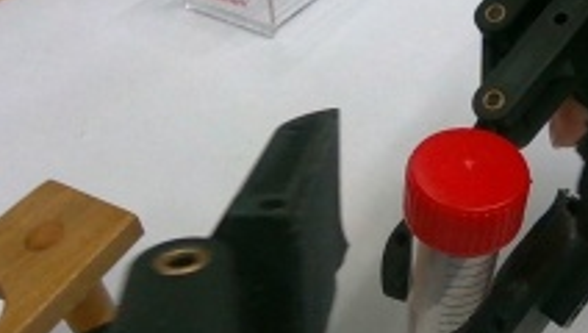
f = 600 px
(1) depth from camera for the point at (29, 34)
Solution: Maybe 43.0 centimetres.
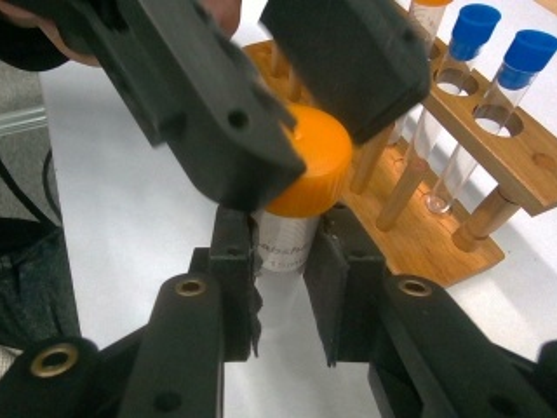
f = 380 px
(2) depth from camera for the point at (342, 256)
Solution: Maybe 7.7 centimetres.
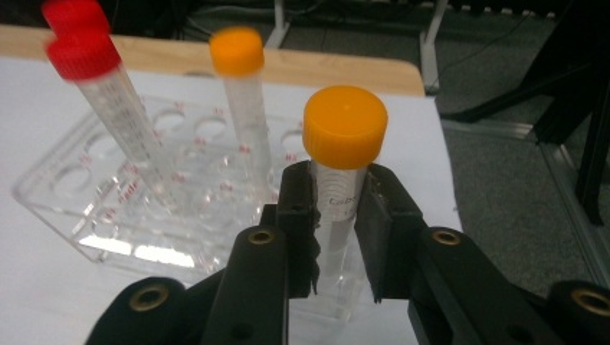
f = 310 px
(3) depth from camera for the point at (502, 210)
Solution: Maybe 96.5 centimetres.
